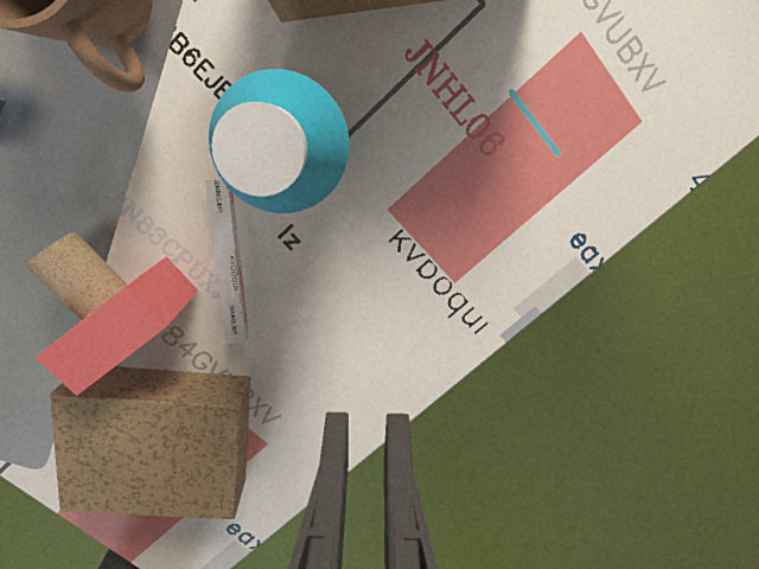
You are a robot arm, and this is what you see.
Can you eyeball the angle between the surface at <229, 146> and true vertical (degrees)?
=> 90 deg
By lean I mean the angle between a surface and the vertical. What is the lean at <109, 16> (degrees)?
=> 3 deg
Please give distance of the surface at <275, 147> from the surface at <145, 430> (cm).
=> 26.8 centimeters
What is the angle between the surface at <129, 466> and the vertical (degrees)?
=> 90 deg
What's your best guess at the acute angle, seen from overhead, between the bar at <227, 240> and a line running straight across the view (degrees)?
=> 89 deg
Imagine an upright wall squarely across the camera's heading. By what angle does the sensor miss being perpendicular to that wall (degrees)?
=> 18 deg
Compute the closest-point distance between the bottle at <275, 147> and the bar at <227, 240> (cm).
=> 2.6 centimeters
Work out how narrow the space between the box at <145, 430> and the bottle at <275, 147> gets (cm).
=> 15.5 centimeters
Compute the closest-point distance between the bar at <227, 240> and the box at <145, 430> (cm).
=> 3.2 centimeters
